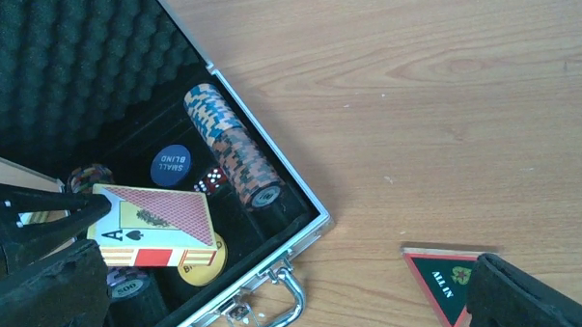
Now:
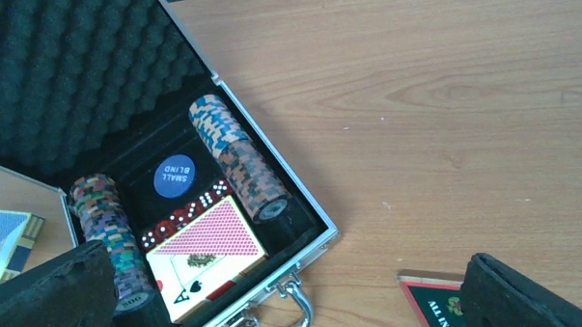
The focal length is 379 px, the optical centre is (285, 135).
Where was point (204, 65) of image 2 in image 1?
[198, 54]
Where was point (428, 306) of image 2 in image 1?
[432, 276]
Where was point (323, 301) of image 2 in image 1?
[326, 275]
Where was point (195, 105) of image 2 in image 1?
[190, 94]
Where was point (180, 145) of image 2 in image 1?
[177, 134]
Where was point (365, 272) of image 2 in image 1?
[366, 248]
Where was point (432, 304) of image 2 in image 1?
[436, 274]
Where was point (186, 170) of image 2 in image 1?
[182, 159]
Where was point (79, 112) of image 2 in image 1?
[75, 102]
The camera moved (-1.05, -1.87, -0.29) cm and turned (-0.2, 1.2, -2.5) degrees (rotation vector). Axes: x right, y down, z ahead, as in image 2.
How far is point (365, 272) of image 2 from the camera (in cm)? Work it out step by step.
In image 1: (366, 248)
Lens distortion: small
Without the rotation = (366, 248) rotated by (0.2, -1.2, 2.5) degrees = (353, 249)
Disparity in y = 249 - 272 = -23 px
Pixels from centre = 249 - 135 = 114 px
Depth = (focal length * move down - pixels from centre * move ahead) / disparity = (379 * (-1.87) - 114 * (-0.29)) / (-23) = (-708.73 - (-33.06)) / (-23) = -675.67 / (-23) = 29.4 cm
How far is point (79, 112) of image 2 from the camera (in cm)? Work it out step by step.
In image 1: (75, 102)
Lens distortion: small
Without the rotation = (75, 102) rotated by (0.2, -1.2, 2.5) degrees = (66, 91)
Disparity in y = 91 - 112 = -21 px
Pixels from centre = 91 - 135 = -44 px
Depth = (focal length * move down - pixels from centre * move ahead) / disparity = (379 * (-1.87) - (-44) * (-0.29)) / (-21) = (-708.73 - 12.76) / (-21) = -721.49 / (-21) = 34.4 cm
